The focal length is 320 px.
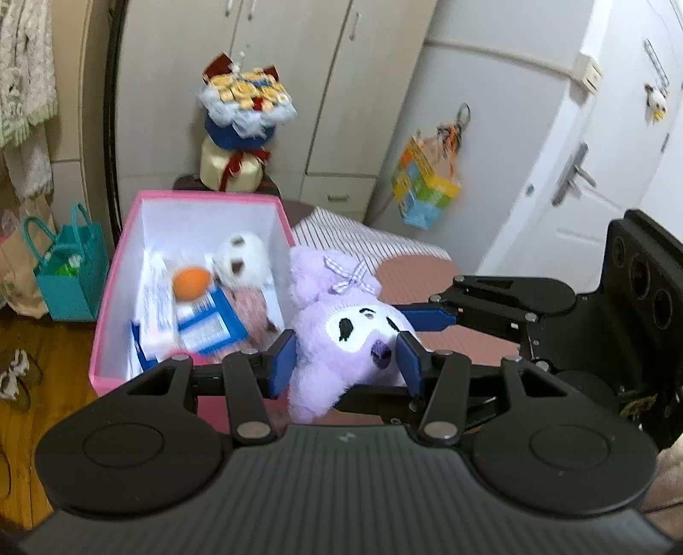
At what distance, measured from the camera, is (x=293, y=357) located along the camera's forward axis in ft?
0.45

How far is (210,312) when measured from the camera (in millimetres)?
344

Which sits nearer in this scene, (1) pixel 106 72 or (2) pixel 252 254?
(2) pixel 252 254

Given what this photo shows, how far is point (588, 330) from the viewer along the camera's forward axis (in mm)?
142

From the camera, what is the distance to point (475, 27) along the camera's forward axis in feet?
2.70

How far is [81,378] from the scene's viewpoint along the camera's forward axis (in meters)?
0.78

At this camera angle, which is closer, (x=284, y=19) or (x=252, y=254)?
(x=252, y=254)

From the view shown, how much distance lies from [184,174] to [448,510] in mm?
1154

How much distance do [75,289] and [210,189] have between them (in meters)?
0.52

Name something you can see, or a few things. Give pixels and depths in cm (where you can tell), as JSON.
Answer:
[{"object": "white plush", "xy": [240, 259], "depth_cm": 39.7}, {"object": "teal bag", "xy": [72, 273]}, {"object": "pink box", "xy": [123, 265], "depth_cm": 28.9}, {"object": "flower bouquet", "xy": [244, 123], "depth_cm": 70.1}, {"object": "purple plush toy", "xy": [341, 328], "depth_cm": 14.6}, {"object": "orange ball", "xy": [192, 281], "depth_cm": 33.6}]

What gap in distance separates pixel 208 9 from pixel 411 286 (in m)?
0.95

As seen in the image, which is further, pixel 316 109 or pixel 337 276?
pixel 316 109

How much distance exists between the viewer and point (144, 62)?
66.8cm

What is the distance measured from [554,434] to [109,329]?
31.0 centimetres

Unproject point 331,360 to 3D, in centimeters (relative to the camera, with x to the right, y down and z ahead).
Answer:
(-0.6, 4.4, 13.8)

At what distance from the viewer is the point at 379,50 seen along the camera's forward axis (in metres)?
0.98

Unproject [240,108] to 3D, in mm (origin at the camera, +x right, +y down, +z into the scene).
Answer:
(-254, -379, 688)

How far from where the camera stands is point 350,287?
6.83 inches
